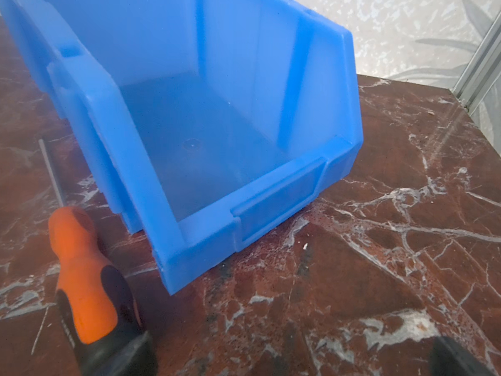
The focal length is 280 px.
Q1. Which way is the blue bin at (228, 24) from the fingertips, left or right, and how far, in inches? Count right as positive.
A1. -2.0

Q2. How far ahead of the fingertips is the blue bin at (228, 24), measured along the gripper's pointing direction, in inches?
A2. 8.8

